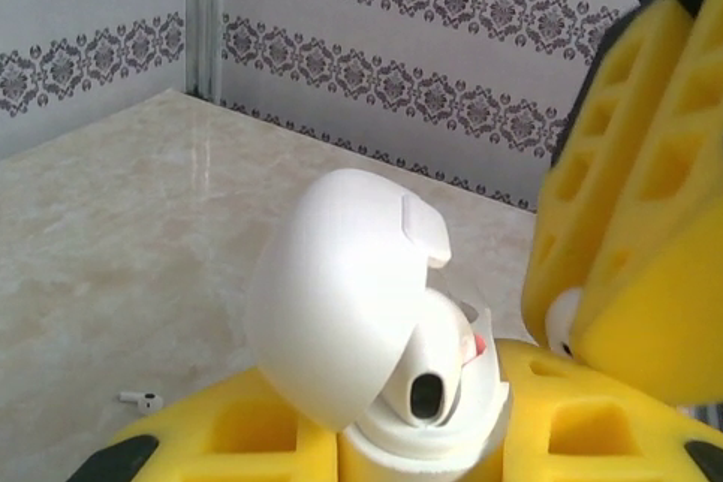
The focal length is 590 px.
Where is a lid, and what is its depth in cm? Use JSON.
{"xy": [337, 291], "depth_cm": 5.9}
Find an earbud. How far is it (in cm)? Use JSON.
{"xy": [127, 395], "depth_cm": 39.1}
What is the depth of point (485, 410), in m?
0.06
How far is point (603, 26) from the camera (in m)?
0.67
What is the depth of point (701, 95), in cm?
8.2
